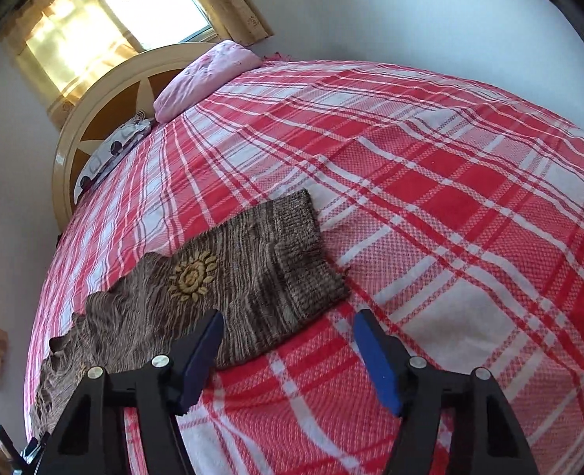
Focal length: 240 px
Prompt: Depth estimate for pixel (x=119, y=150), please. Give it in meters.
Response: 0.983 m

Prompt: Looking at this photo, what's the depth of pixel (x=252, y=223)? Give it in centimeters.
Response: 21.2 cm

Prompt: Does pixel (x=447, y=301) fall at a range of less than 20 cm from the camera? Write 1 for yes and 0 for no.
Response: 1

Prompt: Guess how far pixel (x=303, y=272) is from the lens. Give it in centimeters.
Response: 14.8 cm

